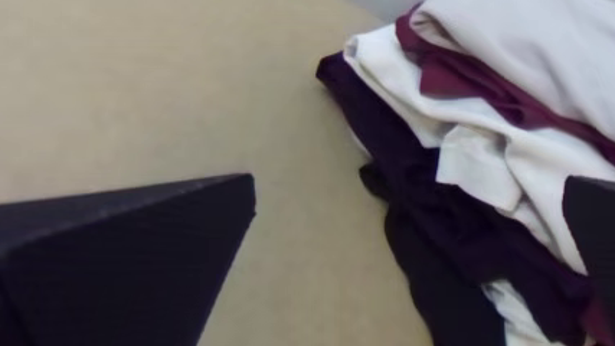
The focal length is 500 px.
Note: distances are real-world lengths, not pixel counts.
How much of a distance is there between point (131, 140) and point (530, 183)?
0.750ft

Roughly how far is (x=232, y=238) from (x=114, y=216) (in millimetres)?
39

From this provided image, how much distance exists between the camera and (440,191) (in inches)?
12.20

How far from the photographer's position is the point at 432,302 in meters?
0.298

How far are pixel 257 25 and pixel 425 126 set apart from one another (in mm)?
202

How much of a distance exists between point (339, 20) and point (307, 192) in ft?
0.840

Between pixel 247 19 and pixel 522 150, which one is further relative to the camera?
pixel 247 19

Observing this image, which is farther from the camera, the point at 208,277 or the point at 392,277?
the point at 392,277

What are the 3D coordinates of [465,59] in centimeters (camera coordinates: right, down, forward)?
(9.2, -6.5, 27.4)

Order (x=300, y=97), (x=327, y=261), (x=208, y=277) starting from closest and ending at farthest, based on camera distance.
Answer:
(x=208, y=277) < (x=327, y=261) < (x=300, y=97)

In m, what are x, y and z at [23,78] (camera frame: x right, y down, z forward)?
(-0.178, -0.046, 0.267)

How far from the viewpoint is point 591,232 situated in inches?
3.42

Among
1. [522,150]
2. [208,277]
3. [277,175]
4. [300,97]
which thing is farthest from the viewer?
[300,97]

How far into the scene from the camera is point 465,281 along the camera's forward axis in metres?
0.312

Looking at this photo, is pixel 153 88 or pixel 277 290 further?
pixel 153 88

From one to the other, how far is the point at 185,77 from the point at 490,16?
21.1cm

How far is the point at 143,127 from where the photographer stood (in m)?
0.295

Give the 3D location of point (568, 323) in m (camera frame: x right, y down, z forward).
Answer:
(0.155, 0.103, 0.271)

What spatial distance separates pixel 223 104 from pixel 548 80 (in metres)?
0.214

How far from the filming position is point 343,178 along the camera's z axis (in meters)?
0.349

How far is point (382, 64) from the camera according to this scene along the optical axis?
1.023 ft

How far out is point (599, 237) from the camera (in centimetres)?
8.3

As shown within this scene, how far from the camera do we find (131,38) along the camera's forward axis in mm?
339
